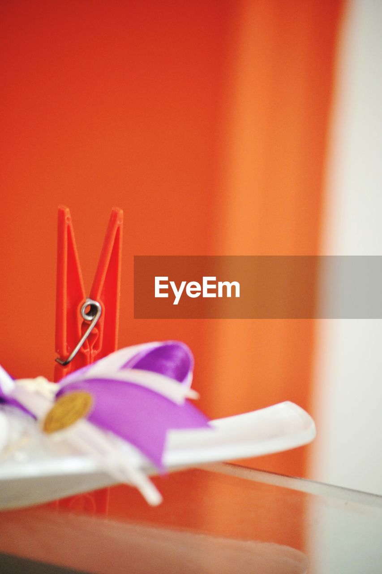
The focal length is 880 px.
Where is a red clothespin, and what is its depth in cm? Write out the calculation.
Position in the image: (87, 313)
Edge pixels: (68, 210), (82, 506)
Span in pixels = sqrt((82 - 68)^2 + (506 - 210)^2) = 296 px
Actual span: about 8.8 cm
Depth = focal length * actual span / span in pixels = 880 * 8.8 / 296 = 26.2 cm
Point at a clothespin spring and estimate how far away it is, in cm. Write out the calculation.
Position in the image: (86, 317)
Edge pixels: (64, 366), (97, 301)
Span in pixels = sqrt((97 - 64)^2 + (366 - 301)^2) = 73 px
Actual span: about 2.2 cm
Depth = focal length * actual span / span in pixels = 880 * 2.2 / 73 = 26.5 cm
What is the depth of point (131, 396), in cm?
19.7
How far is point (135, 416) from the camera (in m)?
0.192
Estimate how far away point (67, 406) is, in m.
0.194
